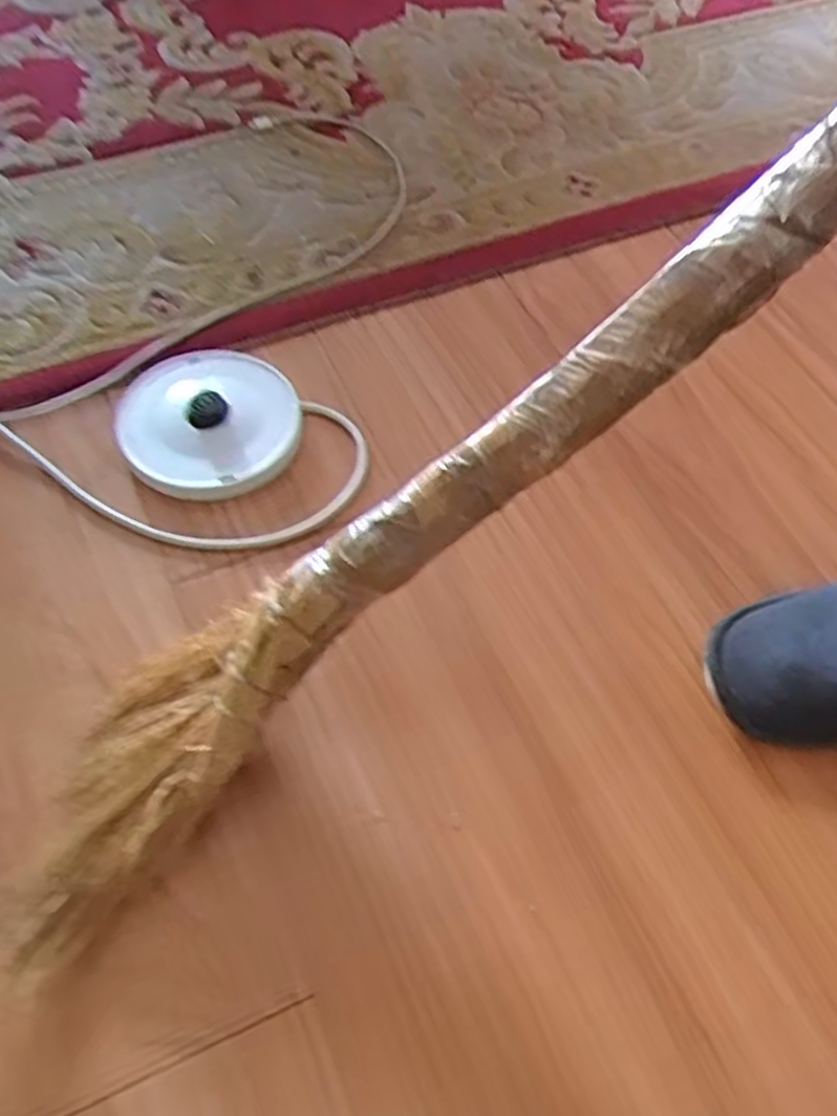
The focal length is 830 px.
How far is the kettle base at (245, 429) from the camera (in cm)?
69.3
